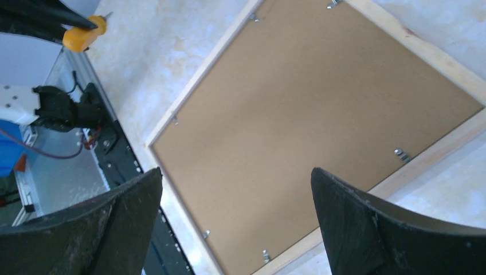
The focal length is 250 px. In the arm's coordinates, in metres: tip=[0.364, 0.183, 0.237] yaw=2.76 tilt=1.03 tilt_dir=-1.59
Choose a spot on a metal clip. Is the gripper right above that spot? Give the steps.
Metal clip: pixel (399, 152)
Where the gripper would land: (318, 164)
Offset right in the picture ≈ 0.094 m
Offset up in the picture ≈ 0.016 m
Picture right, in the arm's axes = (cos(yaw), sin(yaw)) = (cos(2.76), sin(2.76)) = (-0.928, 0.372)
Picture up, in the arm's axes = (-sin(yaw), cos(yaw)) = (-0.372, -0.928)
Move = offset right × picture right + offset up × picture up = 0.094 × (-0.928, 0.372) + 0.016 × (-0.372, -0.928) = (-0.093, 0.020) m
New position = tip + move = (0.364, 0.183) + (-0.093, 0.020) = (0.271, 0.203) m
Distance to move = √((-0.093)² + 0.020²) = 0.095 m
Lined up (within 0.02 m)? 0.095 ≥ 0.02, so no
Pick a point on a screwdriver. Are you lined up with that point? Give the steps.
Screwdriver: pixel (78, 38)
Where the gripper would land: (318, 164)
Offset right in the picture ≈ -0.158 m
Offset up in the picture ≈ 0.114 m
Picture right, in the arm's axes = (cos(yaw), sin(yaw)) = (cos(2.76), sin(2.76)) = (-0.928, 0.372)
Picture up, in the arm's axes = (-sin(yaw), cos(yaw)) = (-0.372, -0.928)
Move = offset right × picture right + offset up × picture up = -0.158 × (-0.928, 0.372) + 0.114 × (-0.372, -0.928) = (0.104, -0.165) m
New position = tip + move = (0.364, 0.183) + (0.104, -0.165) = (0.468, 0.018) m
Distance to move = √(0.104² + (-0.165)²) = 0.195 m
Lined up (within 0.02 m)? 0.195 ≥ 0.02, so no
